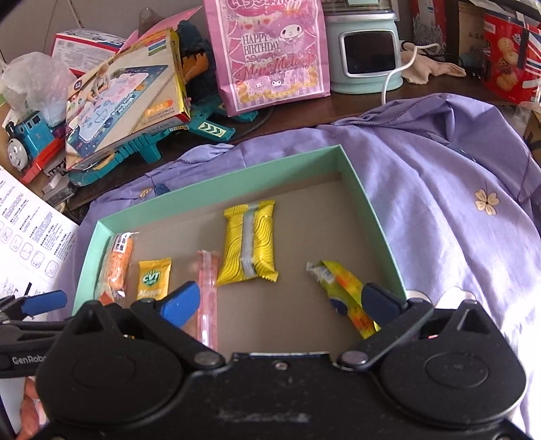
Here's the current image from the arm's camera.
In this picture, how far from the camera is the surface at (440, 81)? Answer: ~434 millimeters
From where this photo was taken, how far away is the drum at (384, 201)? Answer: This photo doesn't show any drum.
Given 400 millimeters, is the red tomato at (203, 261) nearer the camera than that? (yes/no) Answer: I can't find the red tomato in this picture.
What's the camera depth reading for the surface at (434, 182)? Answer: ~283 millimeters
